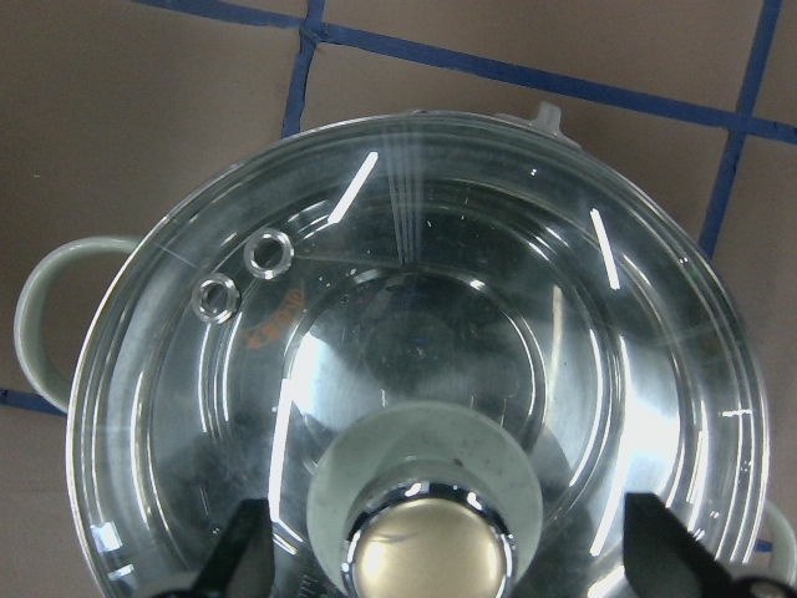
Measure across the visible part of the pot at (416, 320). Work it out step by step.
True span ≈ 25.0 cm
Opposite edges: (28, 377), (747, 342)
Span in pixels = √((747 − 28)² + (377 − 342)²) = 720 px
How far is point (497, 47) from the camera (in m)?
0.310
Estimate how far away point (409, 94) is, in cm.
31.3
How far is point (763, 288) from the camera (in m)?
0.328
